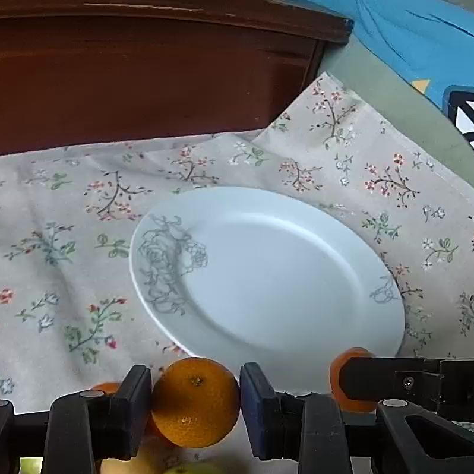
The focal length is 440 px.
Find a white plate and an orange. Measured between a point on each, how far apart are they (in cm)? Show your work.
White plate: at (245, 274), depth ~ 31.7 cm
Orange: at (196, 400), depth ~ 14.3 cm
Offset in the image plane ~ 5.2 cm
Depth offset = 31.7 - 14.3 = 17.4 cm
Distance = sqrt(offset in the image plane**2 + depth offset**2) = sqrt(5.2**2 + 17.4**2) = 18.2 cm
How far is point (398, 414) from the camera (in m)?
0.09
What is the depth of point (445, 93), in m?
0.33
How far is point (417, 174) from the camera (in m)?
0.37
